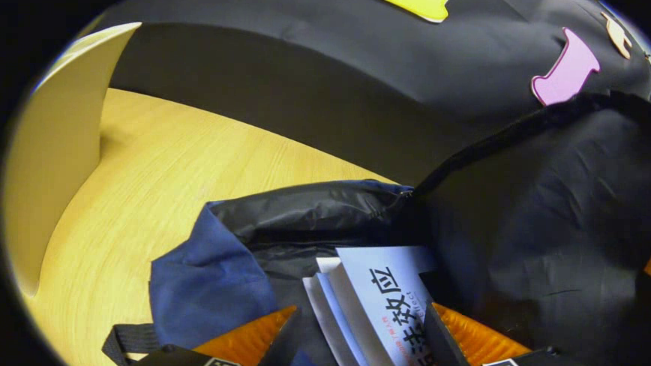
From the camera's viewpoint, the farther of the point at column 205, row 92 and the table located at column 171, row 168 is the point at column 205, row 92.
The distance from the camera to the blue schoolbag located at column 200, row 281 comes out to 13.7 cm.
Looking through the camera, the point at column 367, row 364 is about 10.4 cm away.
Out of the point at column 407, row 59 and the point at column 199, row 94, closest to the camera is the point at column 407, row 59.
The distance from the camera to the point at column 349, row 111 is 38.0 cm.
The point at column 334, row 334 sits 13.0 cm from the camera.
